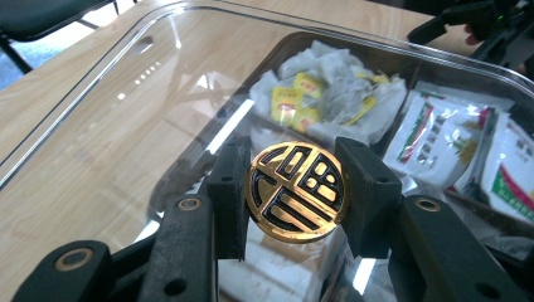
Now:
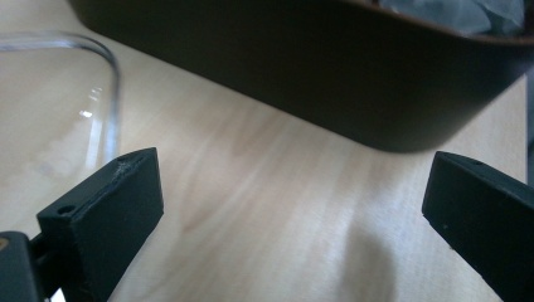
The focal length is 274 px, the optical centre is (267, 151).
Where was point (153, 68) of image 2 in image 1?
out of view
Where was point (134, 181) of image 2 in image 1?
on the gripper
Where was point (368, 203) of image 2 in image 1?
out of view
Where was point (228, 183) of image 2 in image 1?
out of view
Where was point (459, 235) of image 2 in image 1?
on the gripper
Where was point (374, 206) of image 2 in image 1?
out of view
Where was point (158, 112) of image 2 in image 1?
out of view
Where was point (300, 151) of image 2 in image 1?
out of view
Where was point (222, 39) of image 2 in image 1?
out of view
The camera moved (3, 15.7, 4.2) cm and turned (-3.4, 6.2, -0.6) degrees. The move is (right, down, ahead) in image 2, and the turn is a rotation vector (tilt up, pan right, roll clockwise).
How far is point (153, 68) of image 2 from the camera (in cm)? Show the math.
Same point in image 1: out of view, so can't triangulate
Depth ~ 15.1 cm
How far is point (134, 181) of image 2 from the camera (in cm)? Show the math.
Same point in image 1: it moves with the camera, so can't triangulate
Depth ~ 7.1 cm
